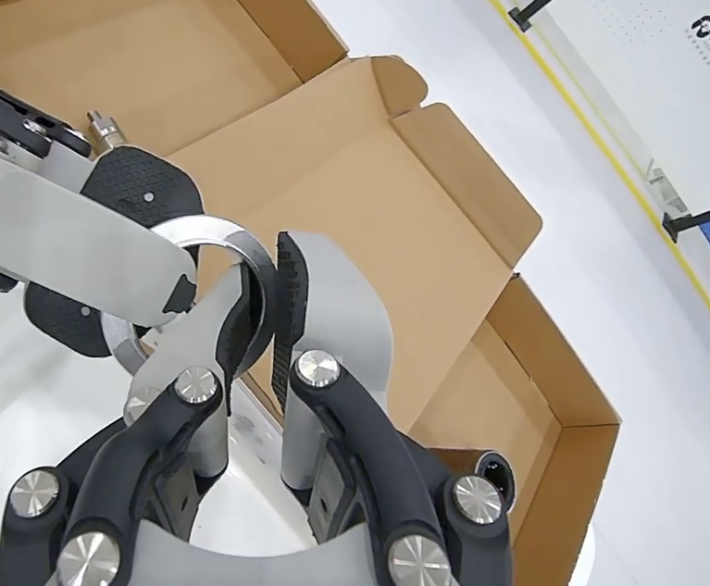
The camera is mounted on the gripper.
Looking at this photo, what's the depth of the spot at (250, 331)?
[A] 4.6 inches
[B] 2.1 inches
A
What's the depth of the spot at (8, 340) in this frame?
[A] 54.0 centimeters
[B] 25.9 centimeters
B
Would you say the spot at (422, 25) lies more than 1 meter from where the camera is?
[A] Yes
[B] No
A
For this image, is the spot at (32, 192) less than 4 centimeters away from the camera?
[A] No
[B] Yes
A
